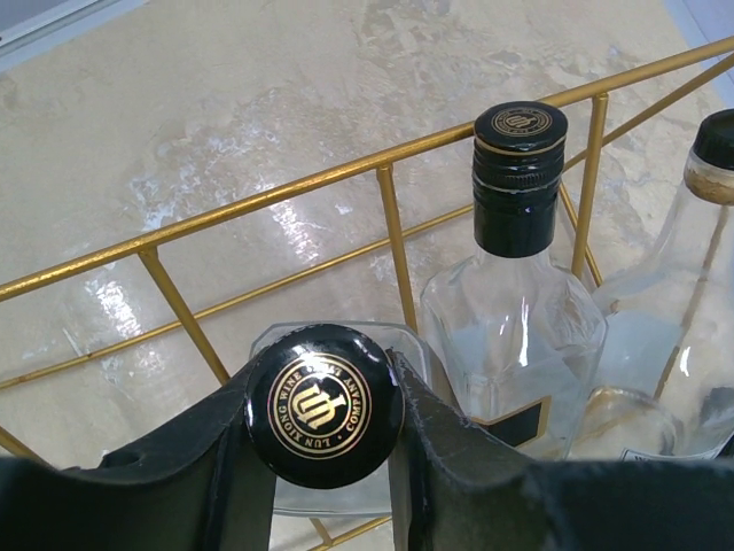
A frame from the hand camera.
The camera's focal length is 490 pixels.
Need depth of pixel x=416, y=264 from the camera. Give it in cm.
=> 37.6 cm
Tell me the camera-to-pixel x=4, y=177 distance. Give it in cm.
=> 35.6 cm
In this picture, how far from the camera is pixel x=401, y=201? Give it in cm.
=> 38.0 cm
